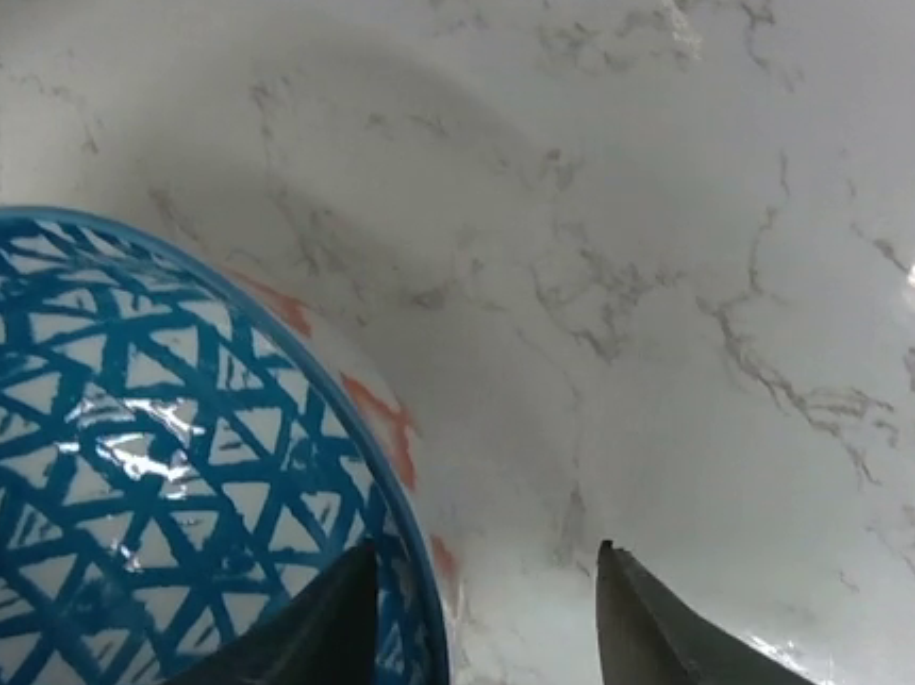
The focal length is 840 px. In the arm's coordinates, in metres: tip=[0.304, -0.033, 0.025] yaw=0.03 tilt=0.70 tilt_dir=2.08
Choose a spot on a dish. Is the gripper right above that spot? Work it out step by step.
Dish: pixel (56, 471)
Going straight down, the gripper lands at: (512, 540)
Gap right in the image ≈ -0.087 m
Gap up in the image ≈ 0.013 m
Image right, in the arm's axes = (cos(yaw), sin(yaw)) = (cos(0.03), sin(0.03)) = (1.000, 0.030)
Image up, in the arm's axes = (-sin(yaw), cos(yaw)) = (-0.030, 1.000)
Move = gap right × image right + gap up × image up = -0.087 × (1.000, 0.030) + 0.013 × (-0.030, 1.000) = (-0.087, 0.010) m
Goal = tip + move = (0.304, -0.033) + (-0.087, 0.010) = (0.217, -0.023) m
Length of the move = √((-0.087)² + 0.010²) = 0.088 m
Lined up (within 0.02 m)? 0.088 ≥ 0.02, so no
